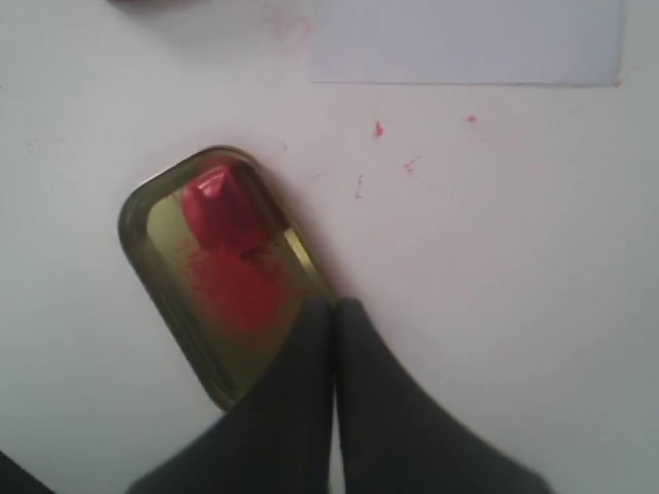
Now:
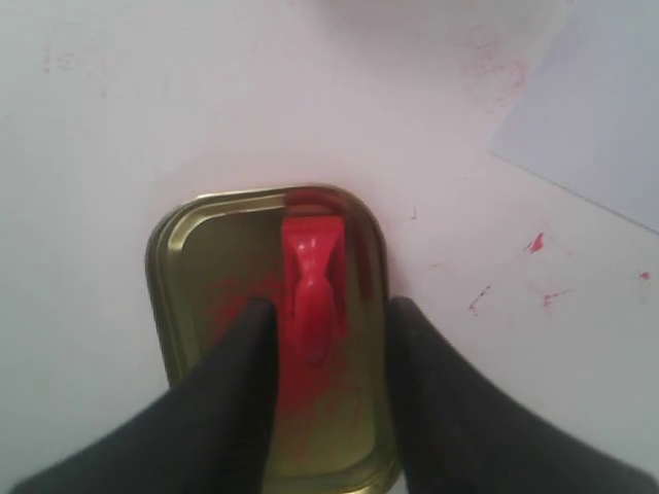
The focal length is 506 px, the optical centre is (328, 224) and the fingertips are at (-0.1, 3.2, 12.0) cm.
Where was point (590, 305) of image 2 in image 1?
[442, 157]
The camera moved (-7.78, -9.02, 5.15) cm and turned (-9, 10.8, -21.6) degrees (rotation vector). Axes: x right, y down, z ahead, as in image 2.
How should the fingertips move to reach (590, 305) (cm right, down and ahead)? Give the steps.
In image 1: (442, 157)
Lens distortion: small
With the camera's turn undone = (442, 157) rotated by (9, -10.8, 21.6) degrees = (380, 108)
Shift in x = 380 - 590 = -210 px
Pixels from centre = 380 - 328 = 52 px
Depth = (focal length · move right - pixels from centre · move ahead) / shift = (506 · (-7.78) - 52 · 5.15) / (-210) = (-3936.68 - 267.8) / (-210) = -4204.48 / (-210) = 20.0 cm
Right of the camera ≈ 10.2 cm
Down from the camera ≈ 3.1 cm
Offset = (right, down, depth) - fingertips = (10.2, 3.1, 20.0) - (-0.1, 3.2, 12.0) = (10.3, -0.1, 8.0) cm
Between the fingers? no
